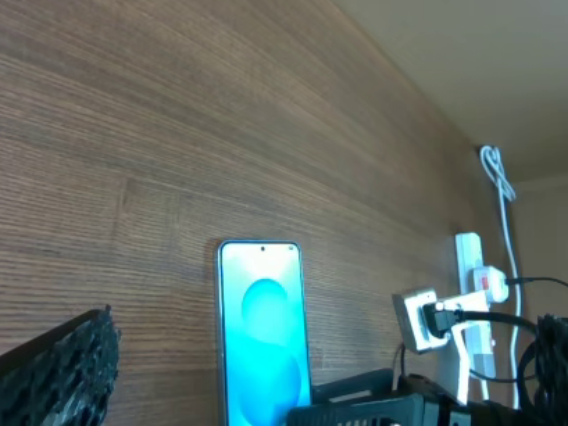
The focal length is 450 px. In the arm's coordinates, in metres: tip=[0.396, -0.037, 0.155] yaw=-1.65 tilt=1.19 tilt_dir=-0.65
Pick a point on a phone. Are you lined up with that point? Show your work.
Phone: pixel (261, 322)
Going straight down, the gripper lands at: (4, 355)
Error right in the picture ~ 0.144 m
Error up in the picture ~ 0.029 m
Picture right, in the arm's axes = (cos(yaw), sin(yaw)) = (cos(-1.65), sin(-1.65)) = (-0.079, -0.997)
Picture up, in the arm's axes = (-sin(yaw), cos(yaw)) = (0.997, -0.079)
Move = error right * picture right + error up * picture up = 0.144 * (-0.079, -0.997) + 0.029 * (0.997, -0.079) = (0.018, -0.146) m
Goal = tip + move = (0.396, -0.037) + (0.018, -0.146) = (0.414, -0.183) m
Length of the move = sqrt(0.018**2 + (-0.146)**2) = 0.147 m
Lined up (within 0.02 m)? 0.147 >= 0.02, so no
